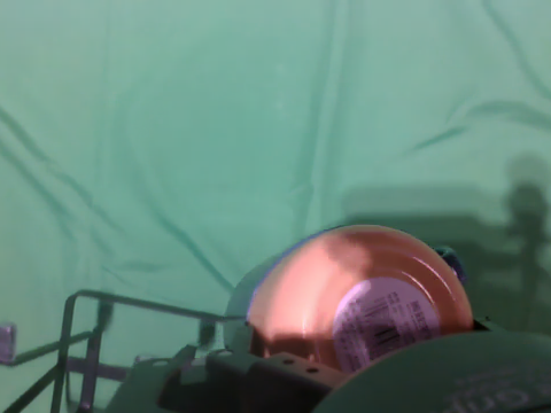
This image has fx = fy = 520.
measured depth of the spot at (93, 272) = 16 inches
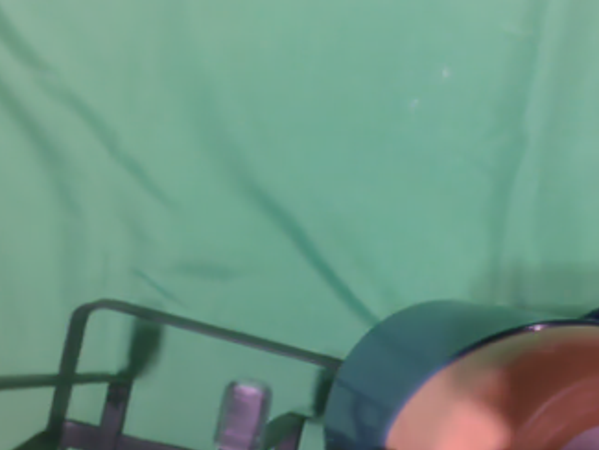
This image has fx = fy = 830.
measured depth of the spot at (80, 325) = 15 inches
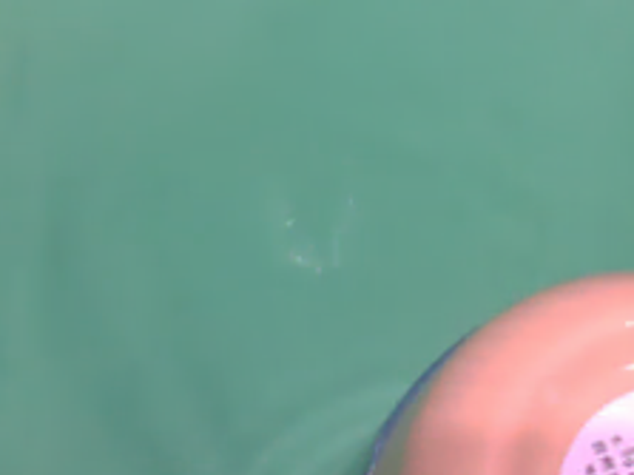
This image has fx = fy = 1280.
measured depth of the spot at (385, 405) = 12 inches
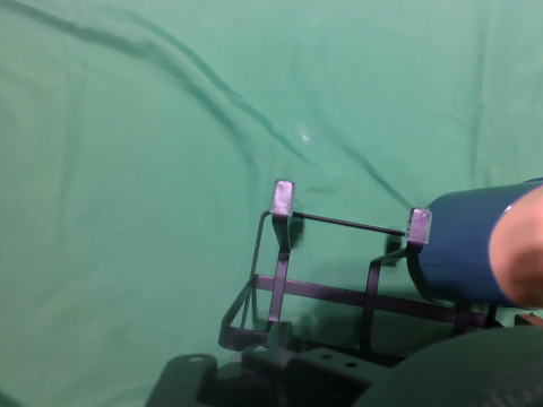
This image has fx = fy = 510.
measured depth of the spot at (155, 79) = 17 inches
